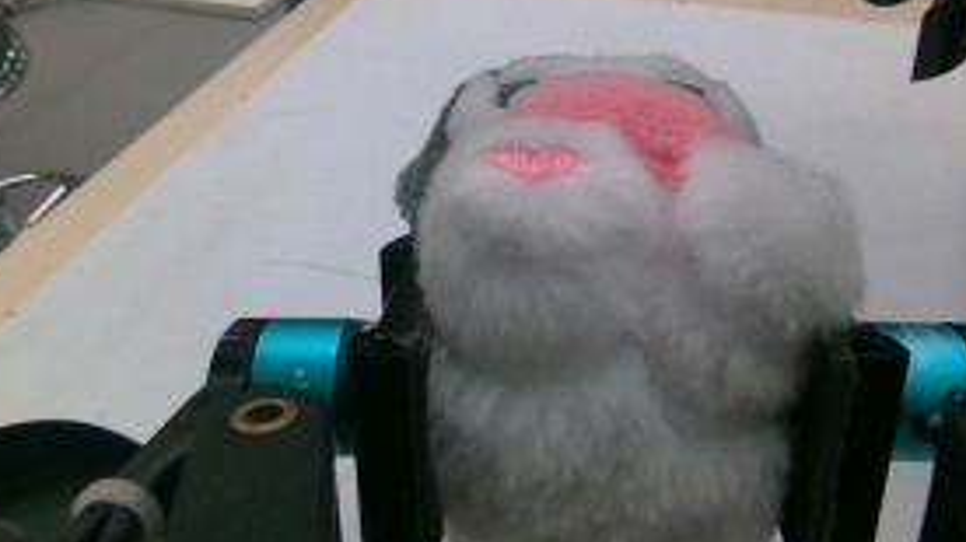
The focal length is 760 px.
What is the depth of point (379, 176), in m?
0.437
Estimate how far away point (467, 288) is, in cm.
7.6
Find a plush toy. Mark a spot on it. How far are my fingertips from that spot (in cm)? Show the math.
Where the fingertips would meet: pixel (583, 301), depth ≈ 11.4 cm
Plush toy: pixel (638, 246), depth ≈ 7.6 cm
Ahead = object depth − fingertip depth = 7.6 − 11.4 = -3.8 cm
Right of the fingertips ≈ 0.2 cm
Down from the fingertips ≈ -0.8 cm
Straight-line distance = √(ahead² + right² + down²) = √((-3.8)² + 0.2² + (-0.8)²) = 3.9 cm
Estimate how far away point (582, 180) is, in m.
0.078
